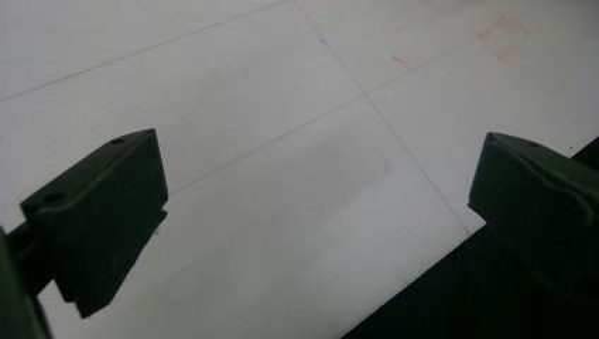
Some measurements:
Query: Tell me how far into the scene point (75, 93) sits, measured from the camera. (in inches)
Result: 6.7
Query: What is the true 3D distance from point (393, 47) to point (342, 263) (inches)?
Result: 6.1
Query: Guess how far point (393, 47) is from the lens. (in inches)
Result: 8.6
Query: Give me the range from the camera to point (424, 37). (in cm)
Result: 22.6
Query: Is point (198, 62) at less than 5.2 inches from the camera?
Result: No.
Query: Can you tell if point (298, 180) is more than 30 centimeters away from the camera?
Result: No.
